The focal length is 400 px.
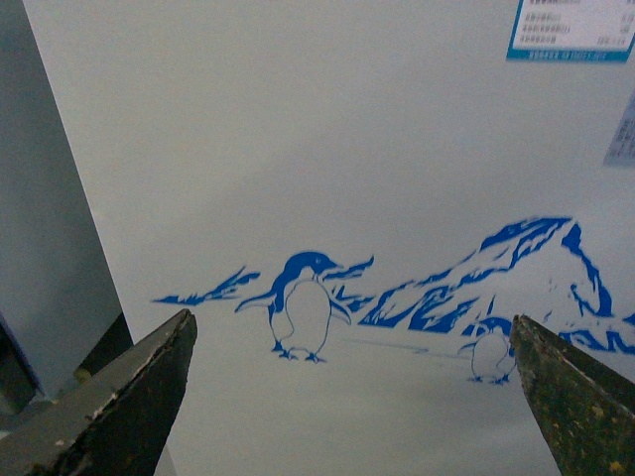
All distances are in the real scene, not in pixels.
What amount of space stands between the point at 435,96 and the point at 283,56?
0.10m

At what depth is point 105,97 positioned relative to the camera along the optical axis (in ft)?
0.90

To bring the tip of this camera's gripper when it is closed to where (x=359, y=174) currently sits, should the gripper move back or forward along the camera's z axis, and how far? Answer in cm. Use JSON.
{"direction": "forward", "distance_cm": 17.3}

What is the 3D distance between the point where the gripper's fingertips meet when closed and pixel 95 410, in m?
0.06

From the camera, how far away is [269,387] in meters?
0.40

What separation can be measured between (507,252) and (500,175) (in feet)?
0.20

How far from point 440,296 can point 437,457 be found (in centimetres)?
20.7

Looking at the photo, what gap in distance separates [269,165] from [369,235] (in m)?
0.09

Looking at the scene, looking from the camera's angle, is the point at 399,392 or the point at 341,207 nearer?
the point at 341,207

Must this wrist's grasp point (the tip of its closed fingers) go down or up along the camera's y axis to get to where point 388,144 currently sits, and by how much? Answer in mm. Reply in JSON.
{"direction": "up", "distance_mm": 87}

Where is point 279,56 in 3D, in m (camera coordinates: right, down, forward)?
(-0.023, -0.117, 0.245)

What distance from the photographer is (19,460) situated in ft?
0.18

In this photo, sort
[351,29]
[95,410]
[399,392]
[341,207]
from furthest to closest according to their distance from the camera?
1. [399,392]
2. [341,207]
3. [351,29]
4. [95,410]

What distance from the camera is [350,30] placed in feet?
0.77

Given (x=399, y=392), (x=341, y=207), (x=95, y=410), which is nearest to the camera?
(x=95, y=410)

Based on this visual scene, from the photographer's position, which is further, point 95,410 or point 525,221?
point 525,221

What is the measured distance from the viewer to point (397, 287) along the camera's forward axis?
1.039 ft

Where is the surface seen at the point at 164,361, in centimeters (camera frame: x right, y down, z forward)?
(-3.2, 2.4, 8.2)

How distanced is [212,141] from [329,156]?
83 millimetres

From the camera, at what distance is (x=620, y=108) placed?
23.2 cm

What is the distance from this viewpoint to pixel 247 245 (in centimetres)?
31.8

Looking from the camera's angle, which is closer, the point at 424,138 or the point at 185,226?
the point at 424,138

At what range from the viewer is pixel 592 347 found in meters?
0.32

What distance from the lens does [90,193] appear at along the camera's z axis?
31.5cm

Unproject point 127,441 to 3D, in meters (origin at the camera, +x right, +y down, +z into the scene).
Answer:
(-0.034, 0.036, 0.071)

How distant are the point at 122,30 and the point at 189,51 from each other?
0.04 meters

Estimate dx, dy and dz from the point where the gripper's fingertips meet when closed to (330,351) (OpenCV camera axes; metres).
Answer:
(0.004, 0.078, 0.261)
